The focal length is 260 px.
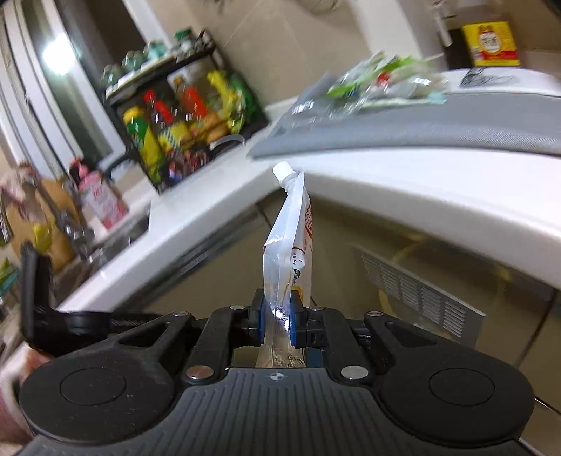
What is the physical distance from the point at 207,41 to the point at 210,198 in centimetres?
66.0

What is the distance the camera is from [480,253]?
14.5cm

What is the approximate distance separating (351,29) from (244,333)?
72.8 cm

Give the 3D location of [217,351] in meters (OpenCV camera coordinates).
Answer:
(-0.017, 0.032, 0.065)

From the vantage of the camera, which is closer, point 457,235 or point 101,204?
point 457,235

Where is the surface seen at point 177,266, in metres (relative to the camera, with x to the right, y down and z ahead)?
(-0.161, 0.049, 0.393)

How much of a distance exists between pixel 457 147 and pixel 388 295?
0.817 ft

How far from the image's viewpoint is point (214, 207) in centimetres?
38.7

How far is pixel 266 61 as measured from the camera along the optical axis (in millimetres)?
601

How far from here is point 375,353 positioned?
0.071 metres

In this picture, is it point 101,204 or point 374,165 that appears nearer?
point 374,165

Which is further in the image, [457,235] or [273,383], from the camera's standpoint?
[457,235]

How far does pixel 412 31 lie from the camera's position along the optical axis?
0.414m

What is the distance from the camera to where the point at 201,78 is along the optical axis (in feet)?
2.733

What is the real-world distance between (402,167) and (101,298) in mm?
442

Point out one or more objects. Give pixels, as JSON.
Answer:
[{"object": "clear drink pouch", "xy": [290, 241]}]

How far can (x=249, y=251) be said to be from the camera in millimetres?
444

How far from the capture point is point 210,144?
729 mm
